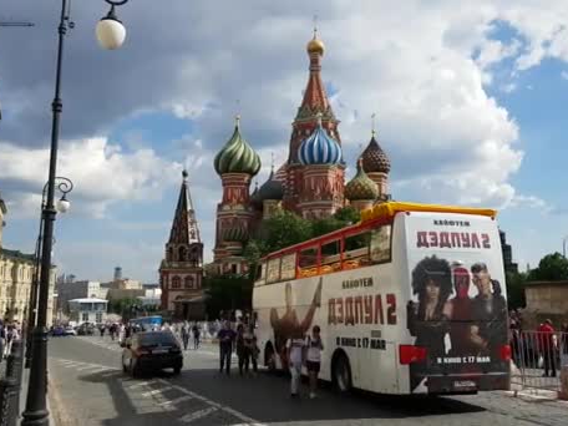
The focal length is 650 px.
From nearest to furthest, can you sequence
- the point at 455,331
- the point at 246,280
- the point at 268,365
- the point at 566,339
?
the point at 455,331, the point at 566,339, the point at 268,365, the point at 246,280

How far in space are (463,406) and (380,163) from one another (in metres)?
64.4

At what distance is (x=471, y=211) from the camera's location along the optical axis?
1244 centimetres

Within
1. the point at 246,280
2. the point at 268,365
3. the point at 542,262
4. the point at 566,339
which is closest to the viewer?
the point at 566,339

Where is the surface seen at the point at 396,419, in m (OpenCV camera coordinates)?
(1.92, 3.51, 11.08)

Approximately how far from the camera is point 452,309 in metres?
11.8

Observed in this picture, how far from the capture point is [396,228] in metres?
11.9

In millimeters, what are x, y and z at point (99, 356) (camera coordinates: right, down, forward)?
(-8599, 6688, 30202)

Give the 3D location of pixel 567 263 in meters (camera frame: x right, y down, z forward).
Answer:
(33.53, 5.97, 77.07)

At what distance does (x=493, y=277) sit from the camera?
12.2 metres

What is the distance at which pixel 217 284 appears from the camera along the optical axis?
69.3m

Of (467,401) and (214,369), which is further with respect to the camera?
(214,369)

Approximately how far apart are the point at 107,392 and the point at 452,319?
860cm

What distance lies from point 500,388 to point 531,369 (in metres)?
4.32

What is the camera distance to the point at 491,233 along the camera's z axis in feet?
40.5

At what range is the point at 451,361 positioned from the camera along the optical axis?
459 inches

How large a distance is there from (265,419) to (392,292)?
10.4ft

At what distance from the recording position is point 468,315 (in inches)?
469

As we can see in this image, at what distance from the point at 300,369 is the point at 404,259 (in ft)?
12.9

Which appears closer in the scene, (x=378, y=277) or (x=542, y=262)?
(x=378, y=277)

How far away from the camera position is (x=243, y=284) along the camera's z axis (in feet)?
221

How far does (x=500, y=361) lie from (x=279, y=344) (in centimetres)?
763

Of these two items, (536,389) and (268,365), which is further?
(268,365)
